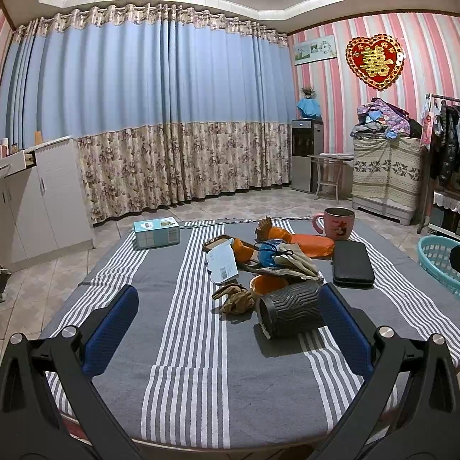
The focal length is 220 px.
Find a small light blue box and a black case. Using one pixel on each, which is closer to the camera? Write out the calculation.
Small light blue box: pixel (156, 232), depth ≈ 49.7 cm
Black case: pixel (353, 270), depth ≈ 34.3 cm
Depths: 34.3 < 49.7
Closer to the camera: black case
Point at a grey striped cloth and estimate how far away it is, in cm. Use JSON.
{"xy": [192, 376], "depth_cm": 19.2}
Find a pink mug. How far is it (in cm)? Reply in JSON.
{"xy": [337, 219], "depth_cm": 45.3}
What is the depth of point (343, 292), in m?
0.315
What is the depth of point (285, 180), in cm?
318.8
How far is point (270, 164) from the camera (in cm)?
300.6
